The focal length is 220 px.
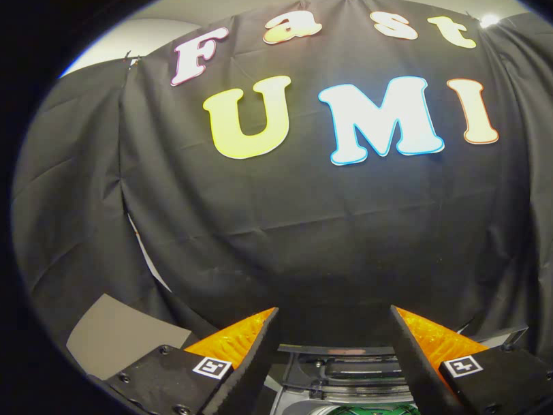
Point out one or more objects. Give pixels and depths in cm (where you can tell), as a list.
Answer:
- small washing machine (295, 406)
- grey panel (115, 341)
- black cloth wall (333, 242): 69.9 cm
- raised lid (340, 349)

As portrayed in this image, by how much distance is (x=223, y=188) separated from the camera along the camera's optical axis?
0.777 m

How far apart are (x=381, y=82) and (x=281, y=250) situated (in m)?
0.742

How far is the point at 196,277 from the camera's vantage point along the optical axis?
2.870ft

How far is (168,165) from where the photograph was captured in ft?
2.619

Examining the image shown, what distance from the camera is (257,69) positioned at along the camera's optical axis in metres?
0.659

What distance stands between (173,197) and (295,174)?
0.506 m

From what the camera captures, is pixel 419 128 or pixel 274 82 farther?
pixel 274 82

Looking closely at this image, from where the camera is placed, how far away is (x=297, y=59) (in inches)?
24.24

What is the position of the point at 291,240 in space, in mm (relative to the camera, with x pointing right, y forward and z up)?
(48, 744, -127)

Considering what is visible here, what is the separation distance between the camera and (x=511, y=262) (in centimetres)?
46.9

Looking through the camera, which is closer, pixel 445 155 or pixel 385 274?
pixel 445 155

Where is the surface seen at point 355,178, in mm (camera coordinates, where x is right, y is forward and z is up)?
(237, 639, 103)

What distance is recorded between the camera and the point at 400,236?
62.5cm

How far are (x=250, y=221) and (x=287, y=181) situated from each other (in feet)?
0.680

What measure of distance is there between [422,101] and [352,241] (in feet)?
1.926

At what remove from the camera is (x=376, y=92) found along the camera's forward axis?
55.3 cm
